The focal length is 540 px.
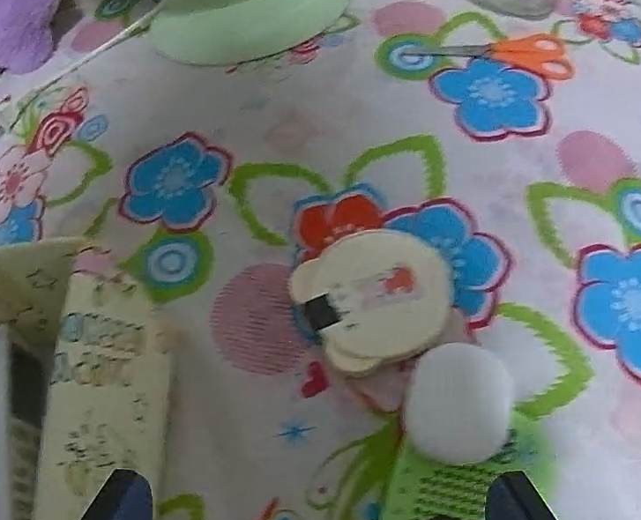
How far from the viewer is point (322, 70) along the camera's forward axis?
38.1 cm

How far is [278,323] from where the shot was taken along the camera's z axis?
0.28 meters

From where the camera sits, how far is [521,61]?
36.4cm

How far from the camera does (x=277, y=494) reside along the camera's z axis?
0.23 metres

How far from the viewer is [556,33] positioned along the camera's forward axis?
1.257 feet

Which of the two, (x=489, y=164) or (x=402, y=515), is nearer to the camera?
(x=402, y=515)

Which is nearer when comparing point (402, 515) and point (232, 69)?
point (402, 515)

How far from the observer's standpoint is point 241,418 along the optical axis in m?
0.26

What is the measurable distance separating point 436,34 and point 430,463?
315 millimetres

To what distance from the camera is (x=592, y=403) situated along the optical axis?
23.5 cm

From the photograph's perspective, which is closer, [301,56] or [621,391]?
[621,391]

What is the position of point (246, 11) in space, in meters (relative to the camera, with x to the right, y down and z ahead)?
(-0.058, -0.203, 0.404)

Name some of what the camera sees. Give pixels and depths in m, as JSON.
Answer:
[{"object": "floral-clothed table", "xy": [631, 176], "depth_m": 0.302}]

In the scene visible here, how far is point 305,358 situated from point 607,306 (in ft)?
0.54

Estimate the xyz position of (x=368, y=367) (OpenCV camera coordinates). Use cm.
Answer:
(2.3, 5.1, 25.3)

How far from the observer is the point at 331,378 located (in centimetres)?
26.1

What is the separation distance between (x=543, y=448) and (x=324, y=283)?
136 millimetres

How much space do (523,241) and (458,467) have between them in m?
0.13
